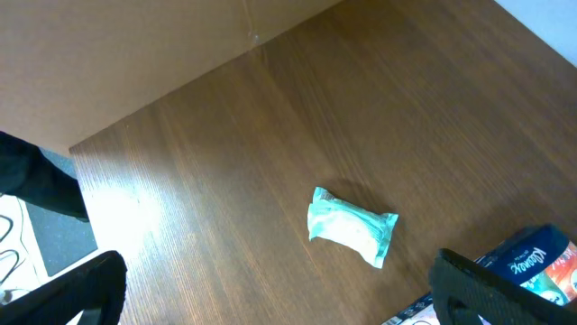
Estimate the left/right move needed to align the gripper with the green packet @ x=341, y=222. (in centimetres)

right: 6.9

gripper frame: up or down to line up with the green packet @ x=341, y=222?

down

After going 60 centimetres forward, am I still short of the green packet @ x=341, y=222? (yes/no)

no

